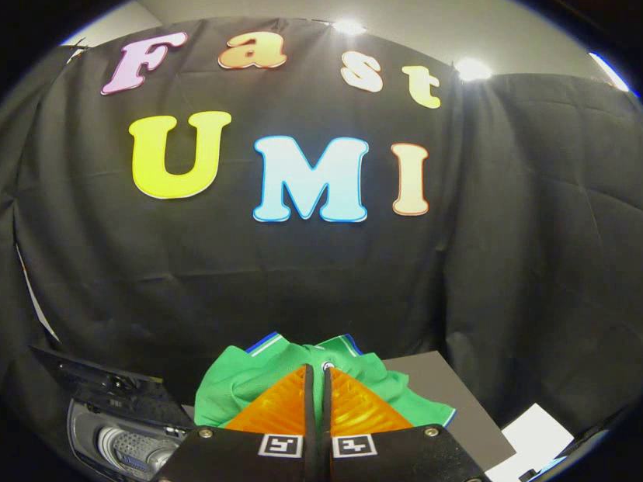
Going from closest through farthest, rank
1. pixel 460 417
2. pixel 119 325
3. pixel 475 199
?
pixel 460 417
pixel 119 325
pixel 475 199

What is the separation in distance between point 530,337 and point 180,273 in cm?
124.6

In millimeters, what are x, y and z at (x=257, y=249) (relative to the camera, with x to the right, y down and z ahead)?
(-203, 29, 787)

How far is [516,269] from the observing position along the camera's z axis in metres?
0.698

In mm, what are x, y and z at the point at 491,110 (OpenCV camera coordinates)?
(701, -655, 746)

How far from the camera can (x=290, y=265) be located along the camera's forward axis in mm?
818

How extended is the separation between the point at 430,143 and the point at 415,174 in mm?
173

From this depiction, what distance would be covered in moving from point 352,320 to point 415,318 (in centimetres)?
30.6

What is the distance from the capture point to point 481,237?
0.811 m

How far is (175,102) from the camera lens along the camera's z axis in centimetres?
58.5

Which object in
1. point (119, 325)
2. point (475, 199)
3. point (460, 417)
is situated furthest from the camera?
point (475, 199)

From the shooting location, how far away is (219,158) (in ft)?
2.287

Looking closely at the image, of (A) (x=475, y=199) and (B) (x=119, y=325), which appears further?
(A) (x=475, y=199)

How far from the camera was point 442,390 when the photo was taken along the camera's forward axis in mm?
296

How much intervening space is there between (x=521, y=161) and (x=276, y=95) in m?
0.895

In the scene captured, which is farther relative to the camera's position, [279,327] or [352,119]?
[279,327]

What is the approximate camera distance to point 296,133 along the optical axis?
0.732m

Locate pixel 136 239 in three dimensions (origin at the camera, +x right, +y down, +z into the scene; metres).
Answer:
(-0.581, -0.021, 0.646)

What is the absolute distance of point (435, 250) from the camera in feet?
3.078

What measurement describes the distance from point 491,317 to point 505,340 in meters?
0.122

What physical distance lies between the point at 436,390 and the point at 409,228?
2.238ft

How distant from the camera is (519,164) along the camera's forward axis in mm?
683

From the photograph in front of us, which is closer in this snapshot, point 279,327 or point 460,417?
point 460,417
